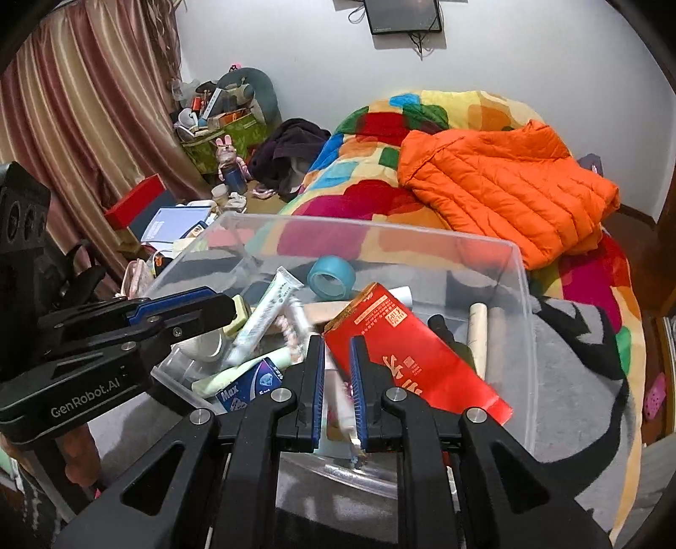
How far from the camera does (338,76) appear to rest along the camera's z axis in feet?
4.173

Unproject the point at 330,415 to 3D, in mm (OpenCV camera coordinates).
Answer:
(-1, 78, 136)

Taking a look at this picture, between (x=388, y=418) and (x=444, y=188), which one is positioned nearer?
(x=388, y=418)

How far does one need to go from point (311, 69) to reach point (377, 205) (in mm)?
1484

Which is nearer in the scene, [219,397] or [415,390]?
[415,390]

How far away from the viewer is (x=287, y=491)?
12.4cm

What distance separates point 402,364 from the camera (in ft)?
0.441

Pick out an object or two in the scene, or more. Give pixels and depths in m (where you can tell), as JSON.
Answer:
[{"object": "blue Max box", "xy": [245, 389], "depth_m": 0.162}, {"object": "orange puffer jacket", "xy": [507, 178], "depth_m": 0.353}, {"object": "clear plastic bin", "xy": [524, 296]}, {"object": "red packet", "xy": [406, 359], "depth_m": 0.135}, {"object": "teal tape roll", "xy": [332, 277], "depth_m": 0.217}, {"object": "white-green tube", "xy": [266, 313], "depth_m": 0.193}]

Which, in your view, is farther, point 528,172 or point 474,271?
point 528,172

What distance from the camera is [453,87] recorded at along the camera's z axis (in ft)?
3.572

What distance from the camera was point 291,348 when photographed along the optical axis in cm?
17.8

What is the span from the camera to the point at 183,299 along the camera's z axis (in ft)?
0.455

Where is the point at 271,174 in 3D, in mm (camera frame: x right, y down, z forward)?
(-239, -412, 941)

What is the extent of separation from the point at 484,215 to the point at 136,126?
192.8 cm

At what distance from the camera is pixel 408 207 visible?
438mm

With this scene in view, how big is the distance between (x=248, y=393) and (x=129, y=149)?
1845mm

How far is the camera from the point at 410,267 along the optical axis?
19.8cm

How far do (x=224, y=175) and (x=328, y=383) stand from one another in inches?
44.47
